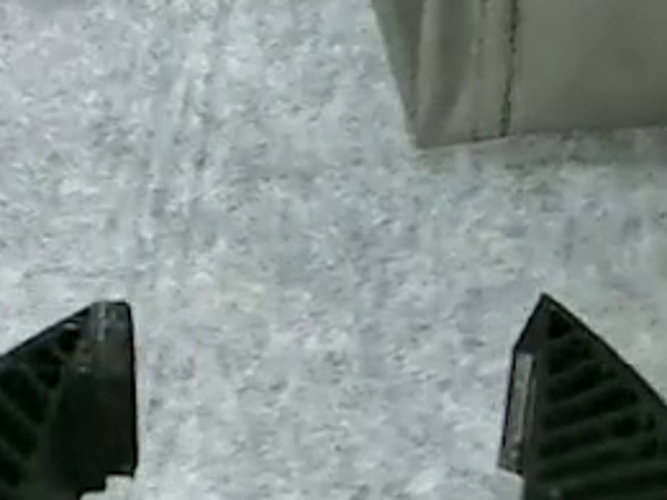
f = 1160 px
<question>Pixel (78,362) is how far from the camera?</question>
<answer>Approximately 12.0 centimeters</answer>
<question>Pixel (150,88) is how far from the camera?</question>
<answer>Approximately 26.1 centimeters</answer>
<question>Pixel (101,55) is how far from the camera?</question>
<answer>Approximately 26.1 centimeters</answer>
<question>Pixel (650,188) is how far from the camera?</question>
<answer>Approximately 25.2 centimeters</answer>
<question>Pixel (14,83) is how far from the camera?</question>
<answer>Approximately 26.4 centimeters</answer>
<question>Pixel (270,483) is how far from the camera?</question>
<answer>Approximately 26.6 centimeters</answer>
